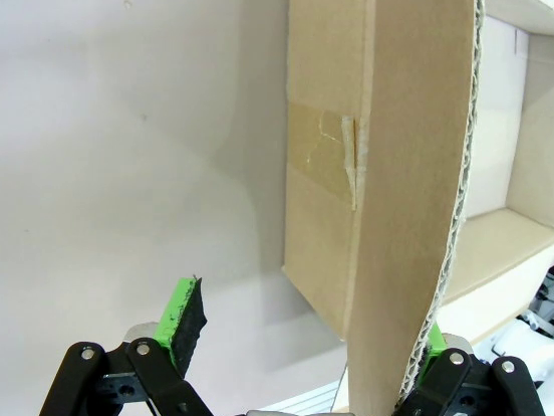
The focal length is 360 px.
Prompt: i need the depth for point (1,413)
Response: 24.7 cm.

Prompt: Depth reading at point (527,56)?
Response: 36.0 cm.

Prompt: Are the camera and point (125,212) less than 10 cm apart? Return a boolean.
Response: False

